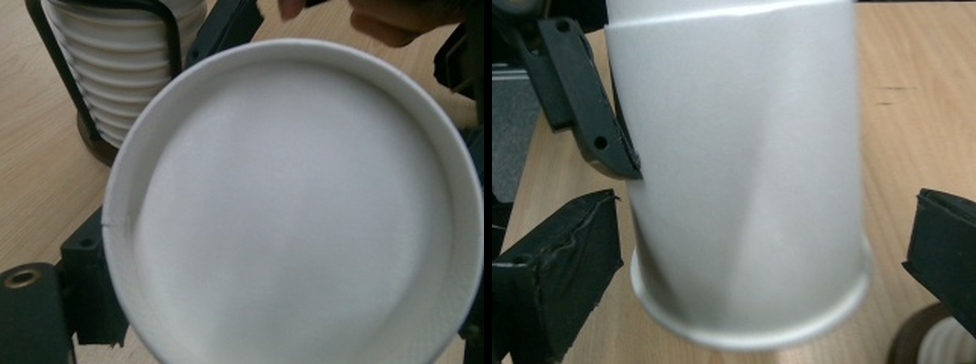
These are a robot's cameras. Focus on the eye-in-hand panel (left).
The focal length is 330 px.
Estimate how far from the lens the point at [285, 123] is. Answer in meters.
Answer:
Around 0.076 m.
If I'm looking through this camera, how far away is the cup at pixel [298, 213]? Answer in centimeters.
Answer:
Around 7.4 cm.
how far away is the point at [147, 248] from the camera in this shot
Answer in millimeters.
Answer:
Around 77 mm.
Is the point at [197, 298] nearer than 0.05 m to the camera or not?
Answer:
No.
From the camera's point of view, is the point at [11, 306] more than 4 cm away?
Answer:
Yes.
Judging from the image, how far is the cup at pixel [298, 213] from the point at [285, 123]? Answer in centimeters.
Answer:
Around 2.1 cm.
